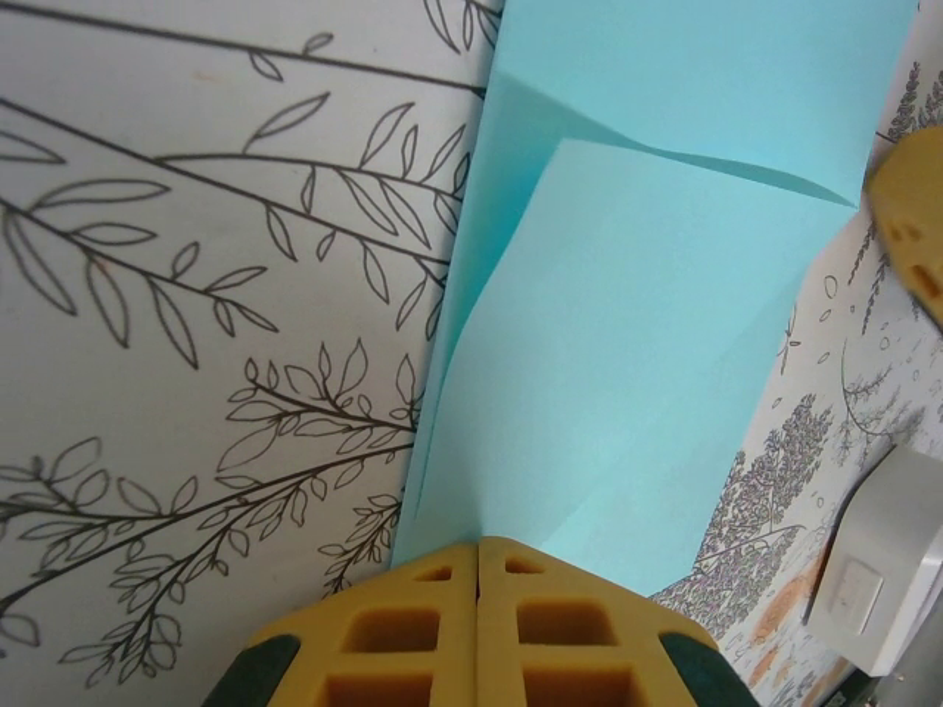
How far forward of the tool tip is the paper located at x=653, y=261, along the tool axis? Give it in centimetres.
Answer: About 1.8 centimetres.
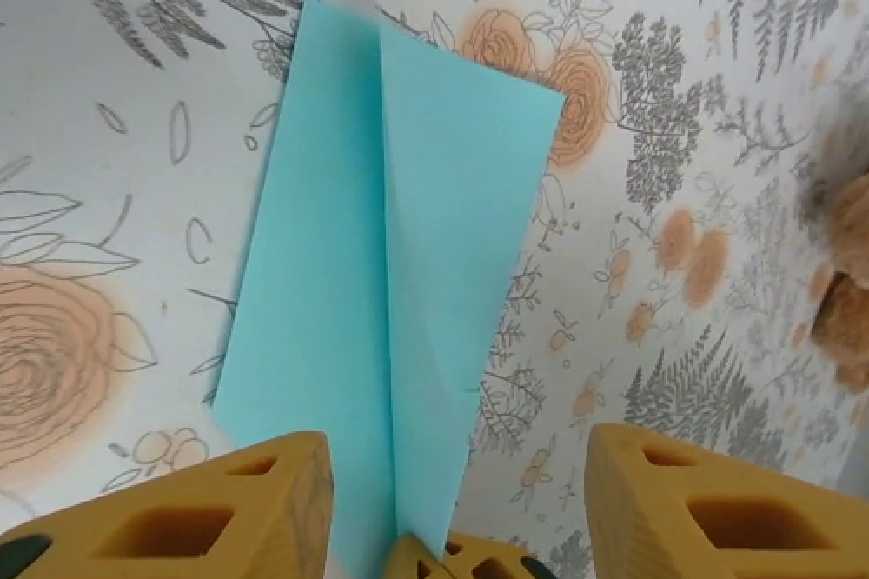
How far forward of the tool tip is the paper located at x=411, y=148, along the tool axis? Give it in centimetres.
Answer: About 10.1 centimetres.
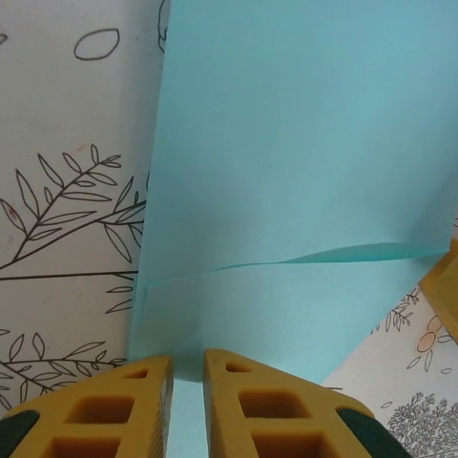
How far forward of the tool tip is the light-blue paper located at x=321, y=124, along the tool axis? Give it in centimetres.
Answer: About 1.8 centimetres.
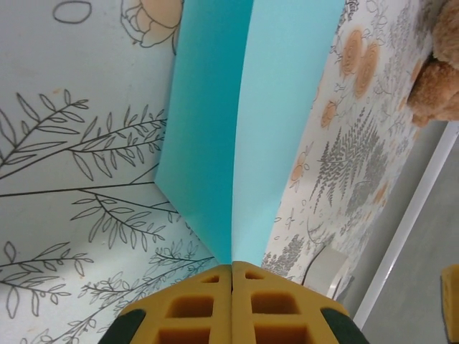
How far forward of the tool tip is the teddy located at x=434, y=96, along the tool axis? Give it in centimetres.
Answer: About 28.3 centimetres.
